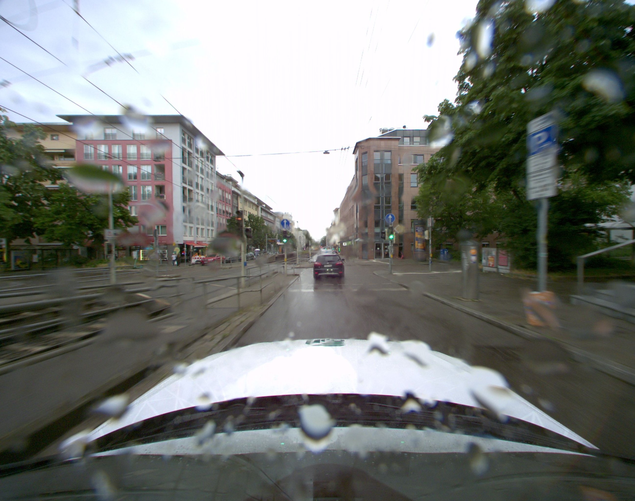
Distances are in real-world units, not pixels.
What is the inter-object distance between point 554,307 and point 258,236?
60343 mm

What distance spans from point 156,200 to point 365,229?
1215 inches

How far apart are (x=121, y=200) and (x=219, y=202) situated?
22.9 m

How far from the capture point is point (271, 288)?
1009cm

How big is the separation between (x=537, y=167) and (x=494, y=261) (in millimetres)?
10972

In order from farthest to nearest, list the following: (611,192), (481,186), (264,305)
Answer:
(611,192), (481,186), (264,305)

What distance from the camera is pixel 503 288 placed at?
8.26 m

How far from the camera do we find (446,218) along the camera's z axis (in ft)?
90.5

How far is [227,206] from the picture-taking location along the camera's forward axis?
53.5m

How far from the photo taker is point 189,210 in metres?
38.4

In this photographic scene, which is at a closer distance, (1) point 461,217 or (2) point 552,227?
(2) point 552,227

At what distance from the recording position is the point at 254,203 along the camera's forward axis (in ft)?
241

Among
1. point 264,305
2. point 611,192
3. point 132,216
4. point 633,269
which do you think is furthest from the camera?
point 132,216

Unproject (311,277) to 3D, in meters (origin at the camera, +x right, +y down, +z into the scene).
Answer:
(-0.68, 1.71, 14.66)

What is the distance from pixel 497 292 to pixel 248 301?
7939mm

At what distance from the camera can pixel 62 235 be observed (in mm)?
23166

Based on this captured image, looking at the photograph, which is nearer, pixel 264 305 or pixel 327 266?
pixel 264 305

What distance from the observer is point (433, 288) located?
28.8 feet

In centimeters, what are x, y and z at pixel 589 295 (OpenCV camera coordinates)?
(640, 109, 568)

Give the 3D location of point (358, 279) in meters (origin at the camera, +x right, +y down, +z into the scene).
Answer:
(2.00, 1.65, 13.08)

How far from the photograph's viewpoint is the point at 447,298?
23.0ft

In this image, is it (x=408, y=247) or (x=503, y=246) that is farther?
(x=408, y=247)

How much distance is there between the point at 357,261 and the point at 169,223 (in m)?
27.6
